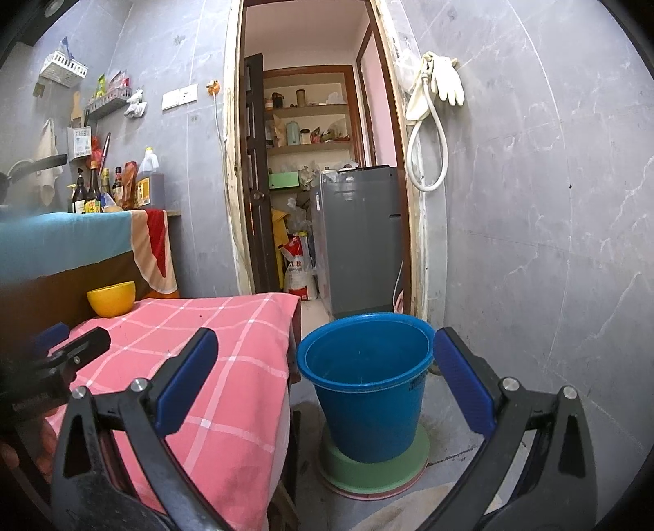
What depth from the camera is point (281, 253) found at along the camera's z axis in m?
1.860

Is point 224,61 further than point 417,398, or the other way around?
point 224,61

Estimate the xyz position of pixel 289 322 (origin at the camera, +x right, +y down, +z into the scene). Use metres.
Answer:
(-0.060, 0.115, 0.450)

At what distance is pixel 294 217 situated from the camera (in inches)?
74.46

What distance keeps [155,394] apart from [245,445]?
18.2 cm

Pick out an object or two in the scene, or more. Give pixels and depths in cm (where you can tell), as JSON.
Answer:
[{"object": "bench", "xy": [282, 300], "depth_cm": 51.7}, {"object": "green disc", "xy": [376, 470], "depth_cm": 39.3}, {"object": "blue bucket", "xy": [364, 384]}]

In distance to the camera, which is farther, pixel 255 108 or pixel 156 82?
pixel 255 108

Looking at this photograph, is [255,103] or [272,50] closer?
[255,103]

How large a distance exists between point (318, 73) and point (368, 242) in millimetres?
1734

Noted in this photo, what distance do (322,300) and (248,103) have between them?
1529 millimetres

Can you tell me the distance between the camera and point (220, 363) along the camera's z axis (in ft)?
0.901

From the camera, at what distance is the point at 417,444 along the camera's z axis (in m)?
0.430

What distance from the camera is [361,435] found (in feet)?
1.251

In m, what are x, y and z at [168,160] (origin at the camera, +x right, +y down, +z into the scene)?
(-0.620, -0.400, 0.815)

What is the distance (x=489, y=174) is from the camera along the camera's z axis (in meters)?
0.604

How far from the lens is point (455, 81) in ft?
1.892

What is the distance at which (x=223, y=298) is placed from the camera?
545 millimetres

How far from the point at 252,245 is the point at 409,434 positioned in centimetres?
88.7
